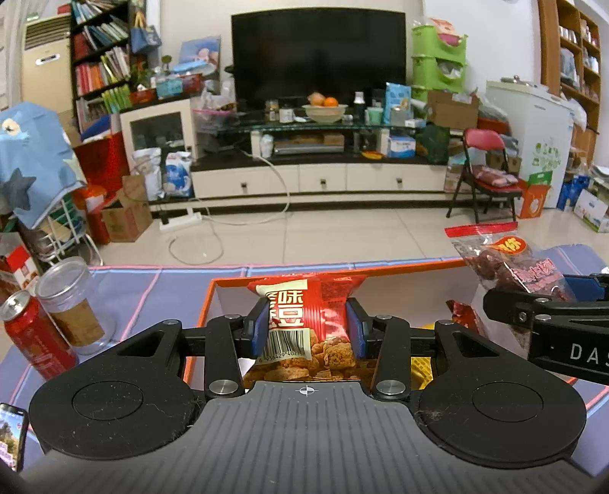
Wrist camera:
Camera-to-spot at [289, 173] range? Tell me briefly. Around 4.6 feet.
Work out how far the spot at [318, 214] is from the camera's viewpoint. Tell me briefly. Close to 4.9 feet.
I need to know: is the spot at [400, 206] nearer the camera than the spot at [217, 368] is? No
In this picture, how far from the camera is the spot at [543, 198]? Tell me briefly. Around 4.5 feet.
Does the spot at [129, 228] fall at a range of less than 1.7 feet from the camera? No
